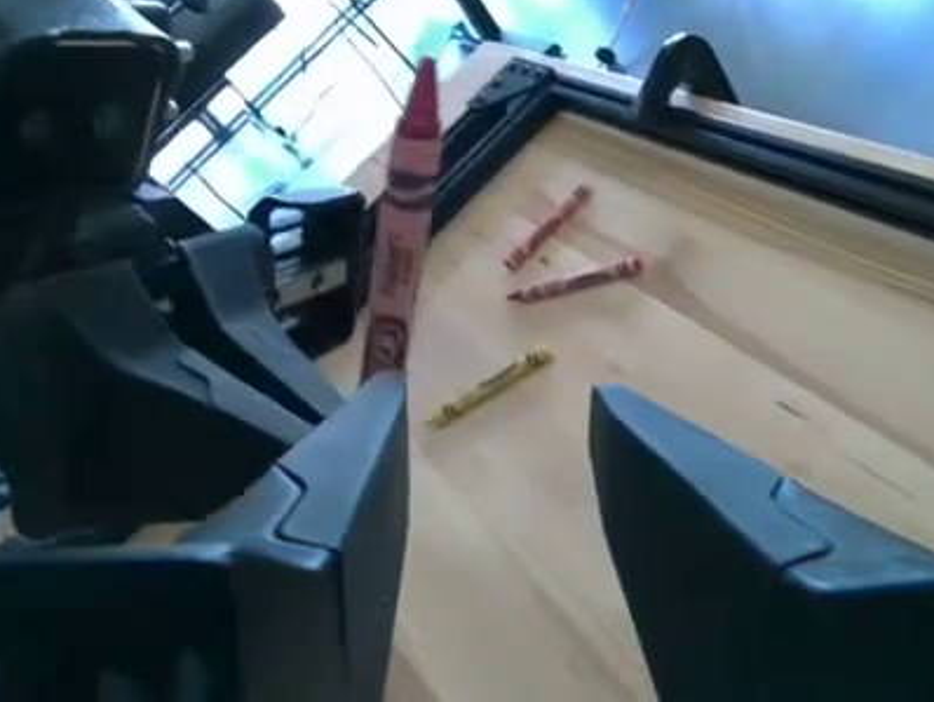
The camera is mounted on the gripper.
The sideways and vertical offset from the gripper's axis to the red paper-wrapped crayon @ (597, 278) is 82 millimetres to the right and 108 millimetres down.
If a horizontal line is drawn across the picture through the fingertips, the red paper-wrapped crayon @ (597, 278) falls above it.
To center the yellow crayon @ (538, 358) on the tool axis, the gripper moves 44 millimetres to the right and 146 millimetres down.
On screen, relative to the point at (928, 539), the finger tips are higher.
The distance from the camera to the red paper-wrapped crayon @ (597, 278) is 470 millimetres.
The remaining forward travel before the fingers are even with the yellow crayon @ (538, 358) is 312 millimetres.
